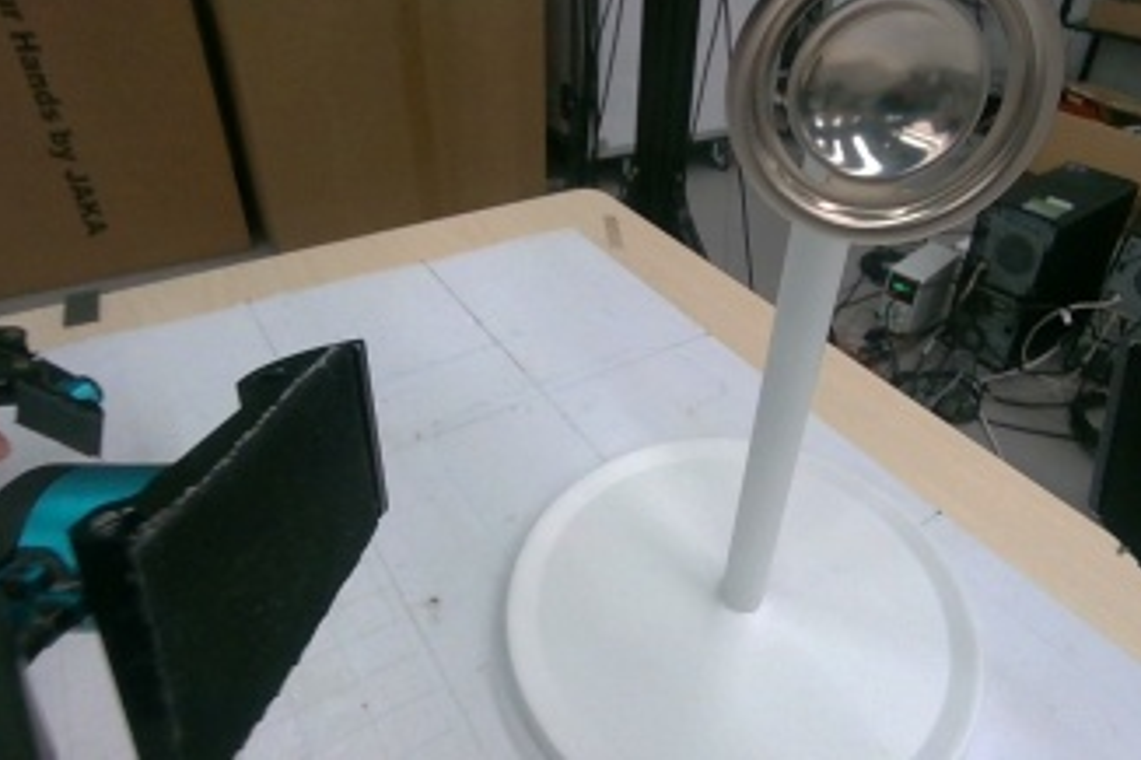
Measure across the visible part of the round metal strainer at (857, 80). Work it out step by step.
Physical size ≈ 7.3 cm
Opposite edges: (729, 80), (1058, 80)
Size in pixels = 1058 − 729 = 329 px
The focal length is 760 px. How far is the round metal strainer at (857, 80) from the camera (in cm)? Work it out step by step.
Distance = focal length × physical size ÷ size in pixels = 760 × 7.3 ÷ 329 = 16.9 cm
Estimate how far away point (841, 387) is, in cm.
51.1
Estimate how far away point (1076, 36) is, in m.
2.743
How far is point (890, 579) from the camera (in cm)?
35.0
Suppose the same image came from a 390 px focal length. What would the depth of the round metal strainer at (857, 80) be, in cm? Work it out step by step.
Distance = focal length × physical size ÷ size in pixels = 390 × 7.3 ÷ 329 = 8.7 cm
